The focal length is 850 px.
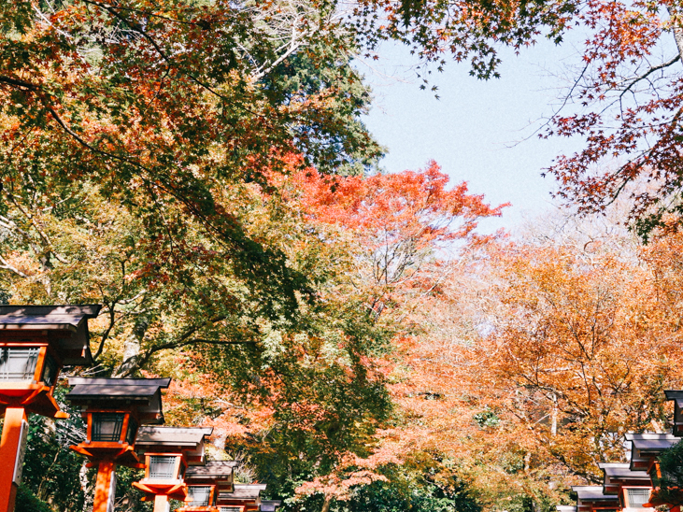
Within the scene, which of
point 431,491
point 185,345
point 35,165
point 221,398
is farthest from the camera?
point 431,491

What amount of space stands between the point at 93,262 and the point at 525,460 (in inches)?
475

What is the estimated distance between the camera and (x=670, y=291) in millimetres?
17960

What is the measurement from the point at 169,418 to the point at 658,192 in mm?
11093

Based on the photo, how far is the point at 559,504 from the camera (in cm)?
2091

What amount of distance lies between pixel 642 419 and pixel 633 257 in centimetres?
455

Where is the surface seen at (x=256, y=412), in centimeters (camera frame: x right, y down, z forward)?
(-174, 333, 1879)

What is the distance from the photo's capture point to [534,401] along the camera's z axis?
19.6m

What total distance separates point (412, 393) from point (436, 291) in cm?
392

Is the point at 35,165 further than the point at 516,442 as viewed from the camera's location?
No

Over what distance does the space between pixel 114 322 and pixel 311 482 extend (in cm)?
1245

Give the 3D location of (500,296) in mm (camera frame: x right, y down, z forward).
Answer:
(3740, 921, 19497)

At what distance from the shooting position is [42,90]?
8549 millimetres

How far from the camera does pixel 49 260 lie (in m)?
14.2

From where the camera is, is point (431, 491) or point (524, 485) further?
point (431, 491)

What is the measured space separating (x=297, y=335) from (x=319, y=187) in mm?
4662

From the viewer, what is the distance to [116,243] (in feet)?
46.5

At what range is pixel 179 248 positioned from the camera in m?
9.38

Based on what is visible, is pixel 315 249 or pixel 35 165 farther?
pixel 315 249

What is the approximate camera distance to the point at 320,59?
500 inches

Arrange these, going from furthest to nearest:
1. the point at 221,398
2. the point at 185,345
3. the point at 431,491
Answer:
the point at 431,491 → the point at 221,398 → the point at 185,345

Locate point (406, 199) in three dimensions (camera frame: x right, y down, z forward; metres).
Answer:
(1.93, -1.63, 23.92)

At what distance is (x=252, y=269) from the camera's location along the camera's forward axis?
8.84 meters
